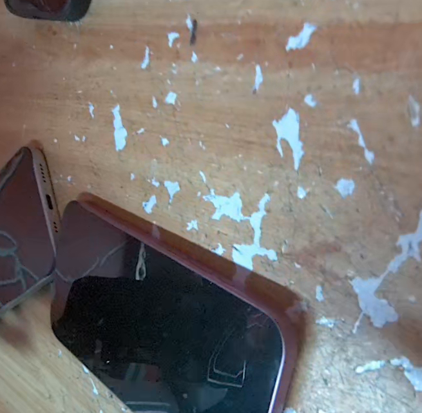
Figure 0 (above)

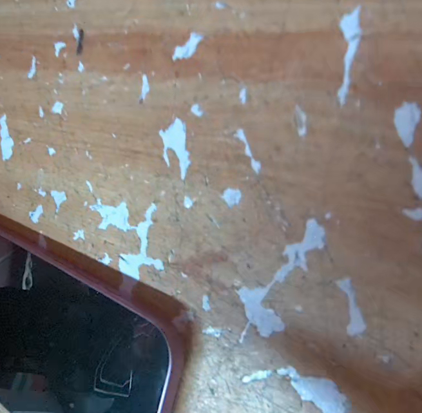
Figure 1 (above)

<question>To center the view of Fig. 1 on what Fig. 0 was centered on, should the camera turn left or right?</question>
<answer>left</answer>
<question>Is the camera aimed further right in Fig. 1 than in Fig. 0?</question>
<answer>yes</answer>
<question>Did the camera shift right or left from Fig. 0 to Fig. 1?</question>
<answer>right</answer>
